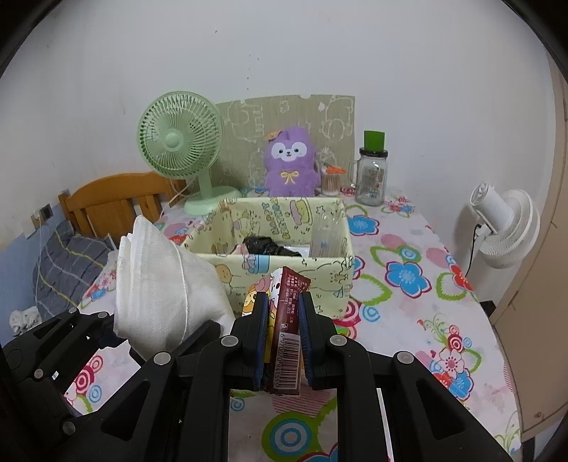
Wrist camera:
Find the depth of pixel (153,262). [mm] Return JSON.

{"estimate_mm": 108}

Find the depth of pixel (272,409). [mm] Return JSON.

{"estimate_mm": 168}

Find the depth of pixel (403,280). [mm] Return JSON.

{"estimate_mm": 298}

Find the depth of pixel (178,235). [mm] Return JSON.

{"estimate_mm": 466}

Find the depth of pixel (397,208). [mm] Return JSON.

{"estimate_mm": 500}

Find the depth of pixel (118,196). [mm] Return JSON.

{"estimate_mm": 716}

